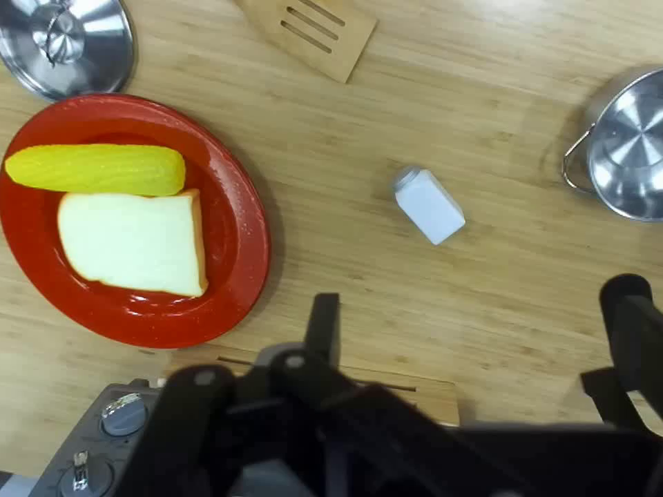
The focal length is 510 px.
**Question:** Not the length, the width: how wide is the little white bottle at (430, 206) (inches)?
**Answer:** 1.6 in

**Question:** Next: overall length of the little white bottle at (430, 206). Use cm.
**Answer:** 7.1 cm

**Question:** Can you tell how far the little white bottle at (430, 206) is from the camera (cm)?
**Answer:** 44.7 cm

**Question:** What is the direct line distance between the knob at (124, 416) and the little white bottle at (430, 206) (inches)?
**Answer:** 13.4 in

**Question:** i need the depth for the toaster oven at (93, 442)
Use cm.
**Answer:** 44.8 cm

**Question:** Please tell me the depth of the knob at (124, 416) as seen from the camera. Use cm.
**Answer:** 46.8 cm

